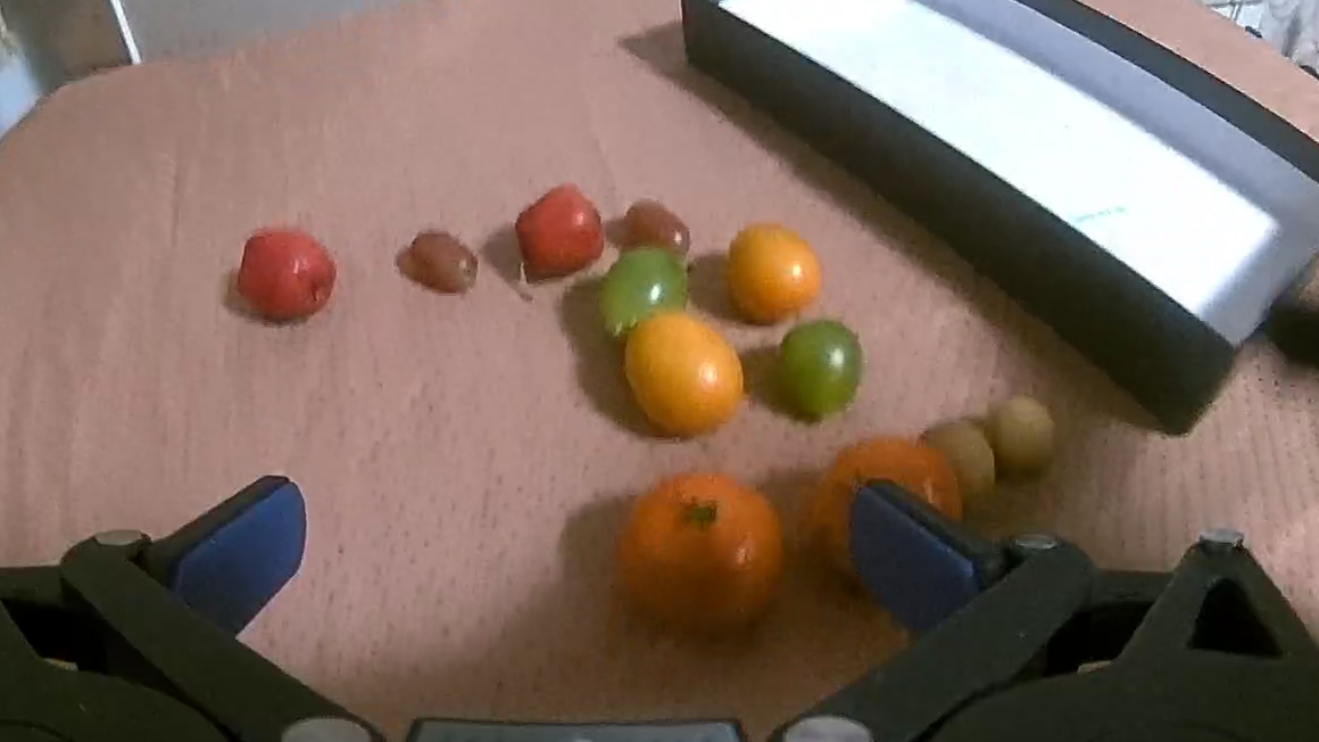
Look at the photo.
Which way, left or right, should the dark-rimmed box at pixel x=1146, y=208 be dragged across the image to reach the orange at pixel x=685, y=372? left
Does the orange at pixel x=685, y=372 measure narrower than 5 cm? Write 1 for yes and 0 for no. 1
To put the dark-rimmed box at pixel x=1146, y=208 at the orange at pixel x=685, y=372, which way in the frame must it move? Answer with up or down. down
